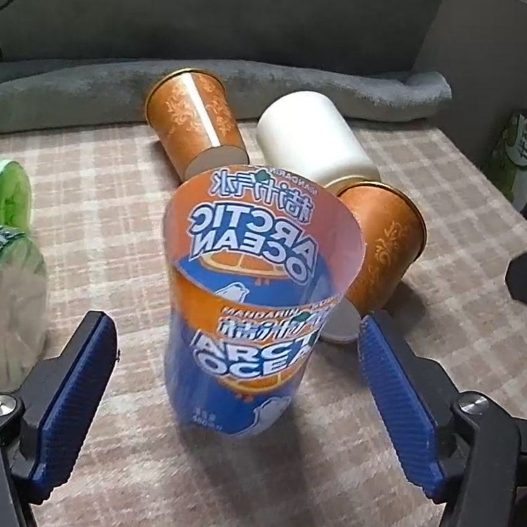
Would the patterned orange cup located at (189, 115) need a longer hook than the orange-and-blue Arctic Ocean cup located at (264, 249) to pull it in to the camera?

yes

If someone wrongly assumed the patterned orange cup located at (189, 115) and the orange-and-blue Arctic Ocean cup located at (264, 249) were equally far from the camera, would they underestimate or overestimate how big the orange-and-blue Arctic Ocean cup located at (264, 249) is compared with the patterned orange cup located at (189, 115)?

overestimate

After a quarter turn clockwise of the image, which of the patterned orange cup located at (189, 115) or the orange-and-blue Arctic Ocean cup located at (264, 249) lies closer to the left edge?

the orange-and-blue Arctic Ocean cup

